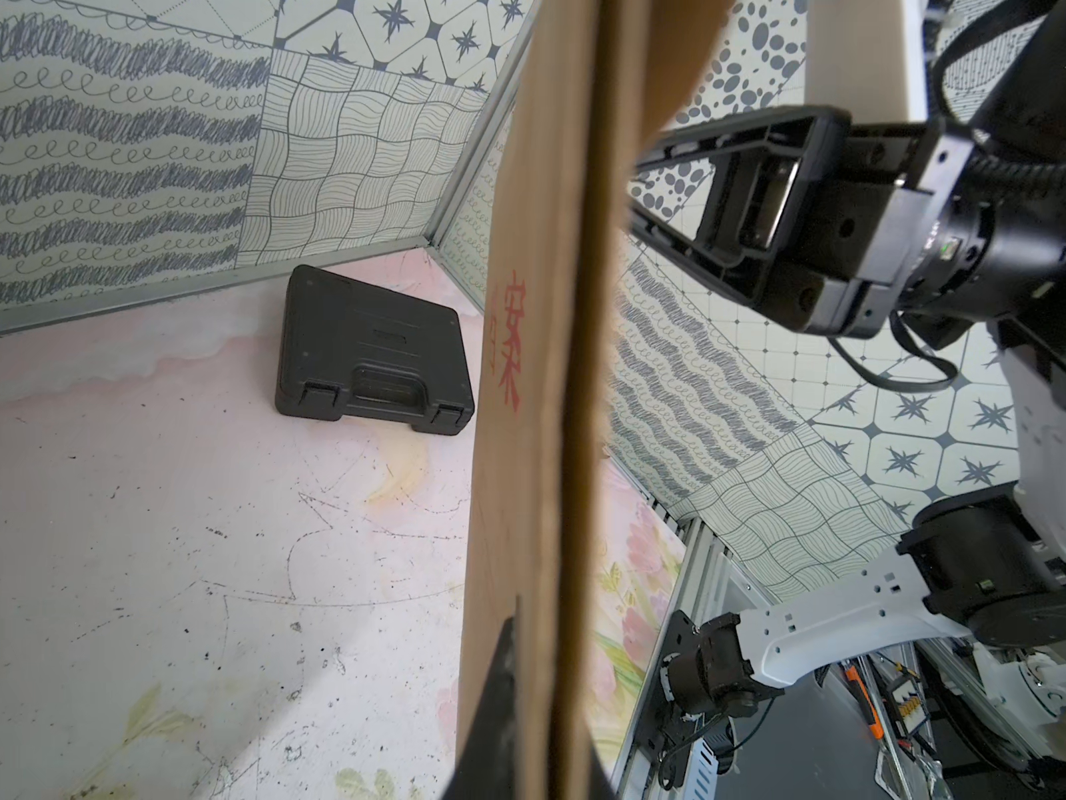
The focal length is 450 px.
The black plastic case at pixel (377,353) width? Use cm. 22.6
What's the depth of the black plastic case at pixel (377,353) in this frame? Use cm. 55.4
